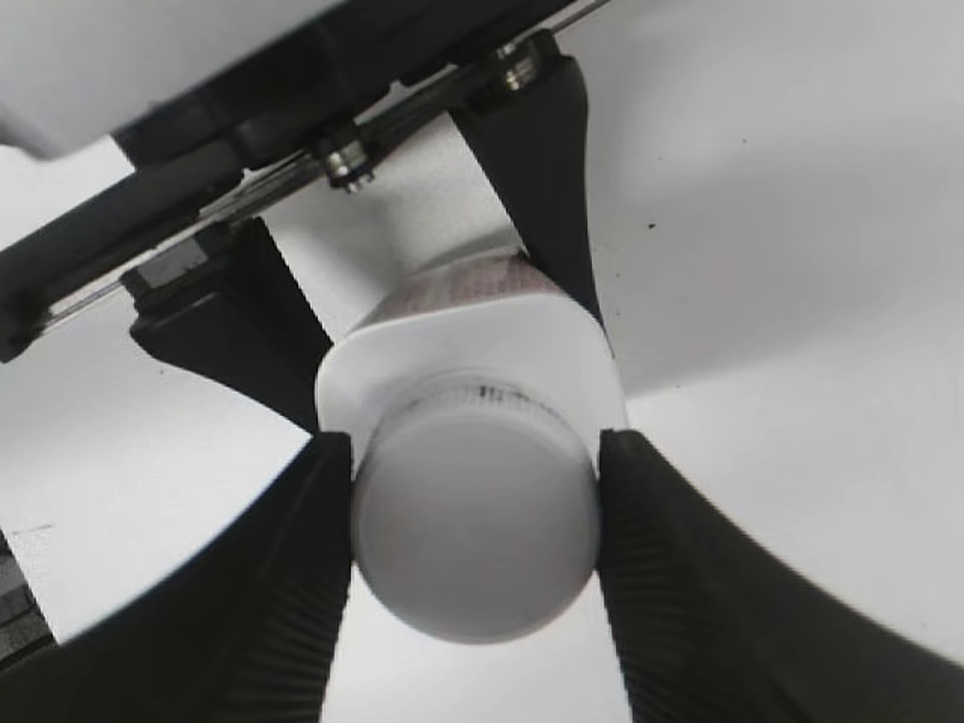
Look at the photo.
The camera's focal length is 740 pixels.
The arm's lateral step to align the jaws with the white ribbed cap located at [472, 520] is 0.1 cm left.
Looking through the camera, the white ribbed cap located at [472, 520] is about 10.1 cm away.
